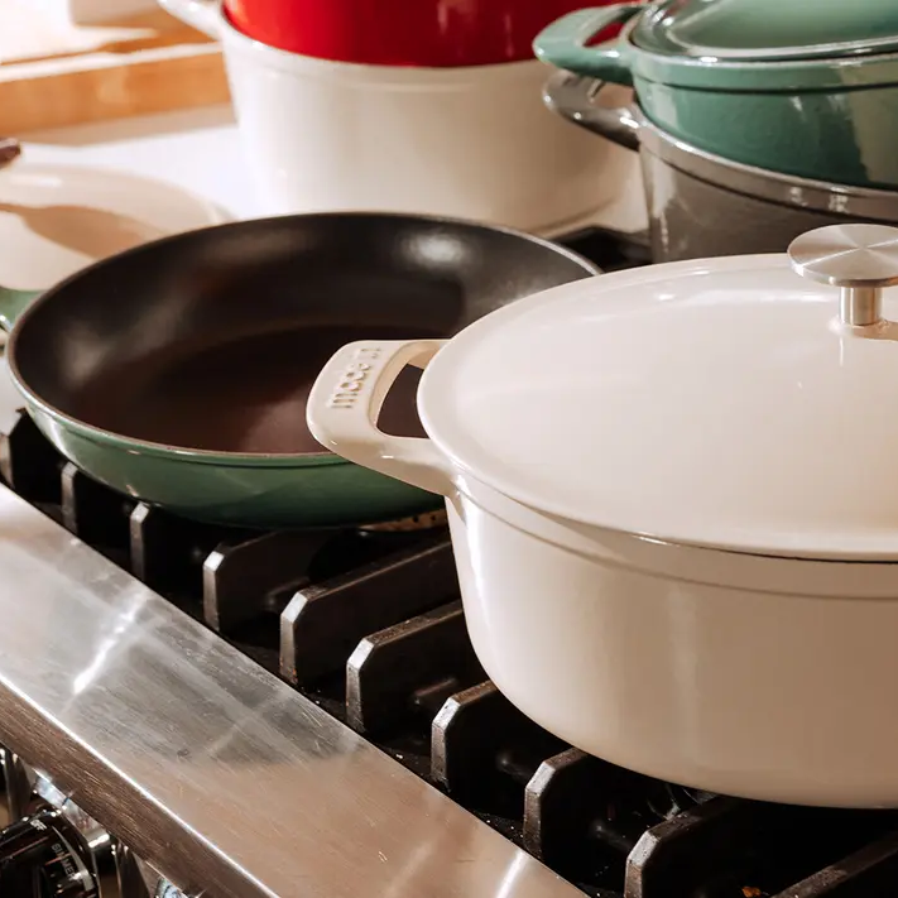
By my estimate, the dutch oven lid at (858, 407) is 81 centimeters from the camera.
Measured from the camera, the skillet cooking surface at (258, 321) is 122 centimeters away.
Checking the white stock pot at (858, 517) against the spot at pixel (814, 101), the farther from the camera turns out to be the spot at pixel (814, 101).
